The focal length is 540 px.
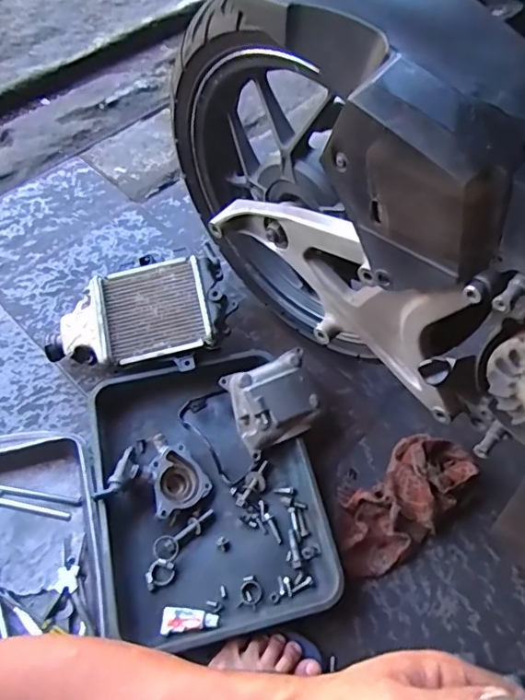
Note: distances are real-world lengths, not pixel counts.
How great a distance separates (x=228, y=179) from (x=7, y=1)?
1108mm

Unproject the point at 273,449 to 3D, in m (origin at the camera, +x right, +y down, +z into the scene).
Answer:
(0.015, 0.138, 0.754)

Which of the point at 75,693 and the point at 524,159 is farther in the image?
the point at 524,159

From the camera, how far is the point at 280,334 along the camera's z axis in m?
0.854

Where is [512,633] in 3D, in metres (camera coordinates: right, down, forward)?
(0.305, 0.345, 0.657)

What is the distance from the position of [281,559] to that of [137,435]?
262 mm

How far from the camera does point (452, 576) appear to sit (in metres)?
0.689

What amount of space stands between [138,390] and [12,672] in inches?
18.57

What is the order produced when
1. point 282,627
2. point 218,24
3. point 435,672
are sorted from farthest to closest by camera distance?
1. point 282,627
2. point 218,24
3. point 435,672

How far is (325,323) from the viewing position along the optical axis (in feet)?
2.142

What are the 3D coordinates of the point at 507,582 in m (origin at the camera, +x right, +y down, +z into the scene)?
(0.310, 0.294, 0.682)

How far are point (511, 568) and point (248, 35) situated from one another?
0.695m

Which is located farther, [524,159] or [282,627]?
[282,627]

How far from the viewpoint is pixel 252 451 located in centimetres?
74.4

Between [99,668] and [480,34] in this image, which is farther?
[480,34]

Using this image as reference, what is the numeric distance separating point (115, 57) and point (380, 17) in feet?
3.581

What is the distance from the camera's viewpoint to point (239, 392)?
0.720 metres

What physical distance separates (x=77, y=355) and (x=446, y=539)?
568mm

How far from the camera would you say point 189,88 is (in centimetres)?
64.7

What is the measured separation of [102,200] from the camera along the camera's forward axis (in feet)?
3.279

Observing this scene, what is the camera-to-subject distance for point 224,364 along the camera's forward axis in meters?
0.804

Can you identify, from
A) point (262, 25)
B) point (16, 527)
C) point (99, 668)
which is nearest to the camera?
point (99, 668)

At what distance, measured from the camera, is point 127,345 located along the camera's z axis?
0.770m
